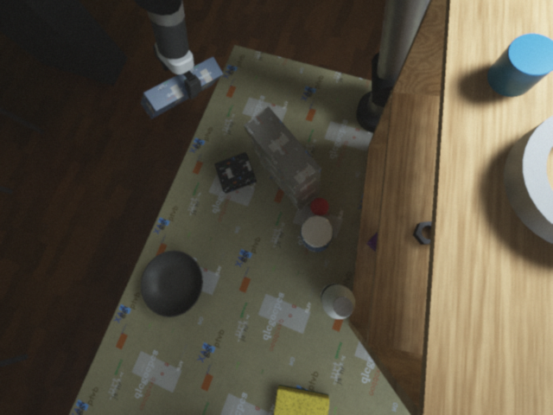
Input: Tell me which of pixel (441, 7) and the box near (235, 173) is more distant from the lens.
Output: box near (235, 173)
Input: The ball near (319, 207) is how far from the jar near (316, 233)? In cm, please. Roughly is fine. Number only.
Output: 11
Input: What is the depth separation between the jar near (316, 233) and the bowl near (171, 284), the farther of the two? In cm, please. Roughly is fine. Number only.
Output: 13
